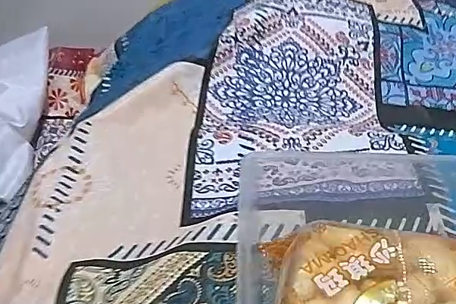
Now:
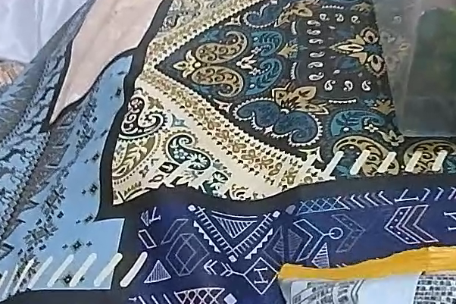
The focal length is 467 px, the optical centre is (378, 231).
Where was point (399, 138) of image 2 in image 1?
out of view
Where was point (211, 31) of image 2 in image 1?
out of view
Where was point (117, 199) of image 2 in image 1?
out of view
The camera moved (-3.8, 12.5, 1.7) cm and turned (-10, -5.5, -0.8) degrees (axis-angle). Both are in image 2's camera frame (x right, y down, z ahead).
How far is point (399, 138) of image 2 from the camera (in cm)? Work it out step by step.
Match in image 1: out of view, so can't triangulate
Depth ≈ 18.0 cm
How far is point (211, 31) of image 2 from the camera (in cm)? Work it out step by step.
Match in image 1: out of view, so can't triangulate
Depth ≈ 21.6 cm
